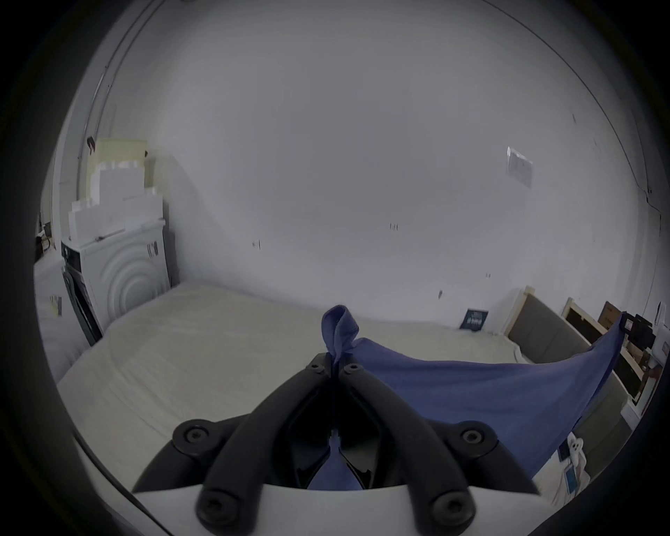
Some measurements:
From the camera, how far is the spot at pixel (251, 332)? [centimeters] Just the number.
71
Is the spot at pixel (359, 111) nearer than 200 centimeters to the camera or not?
yes
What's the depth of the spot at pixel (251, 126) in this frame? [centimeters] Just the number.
74
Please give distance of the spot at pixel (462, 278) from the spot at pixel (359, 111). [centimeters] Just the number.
96
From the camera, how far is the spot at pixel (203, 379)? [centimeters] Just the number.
46
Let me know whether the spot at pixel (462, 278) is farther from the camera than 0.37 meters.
yes
